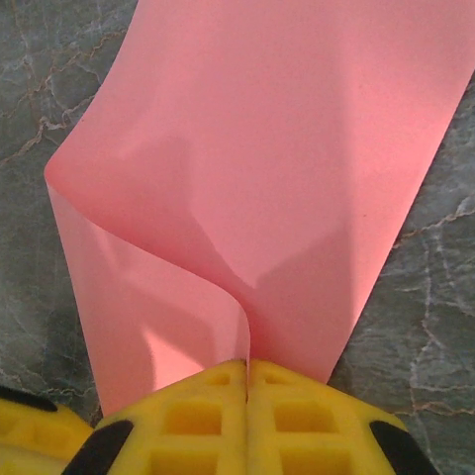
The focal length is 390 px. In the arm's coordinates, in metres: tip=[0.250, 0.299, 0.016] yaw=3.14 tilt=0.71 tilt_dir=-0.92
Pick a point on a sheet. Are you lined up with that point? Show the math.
Sheet: at (275, 147)
Spot straight below the gripper: (253, 379)
Error right in the image ≈ 0.008 m
Error up in the image ≈ 0.056 m
Image right, in the arm's axes = (cos(yaw), sin(yaw)) = (cos(3.14), sin(3.14)) = (-1.000, 0.002)
Image up, in the arm's axes = (-sin(yaw), cos(yaw)) = (-0.002, -1.000)
Move = error right · image right + error up · image up = 0.008 · (-1.000, 0.002) + 0.056 · (-0.002, -1.000) = (-0.008, -0.056) m
Target = tip + move = (0.250, 0.299) + (-0.008, -0.056) = (0.242, 0.243) m
Distance to move = √((-0.008)² + (-0.056)²) = 0.057 m
Lined up (within 0.02 m)? 0.057 ≥ 0.02, so no
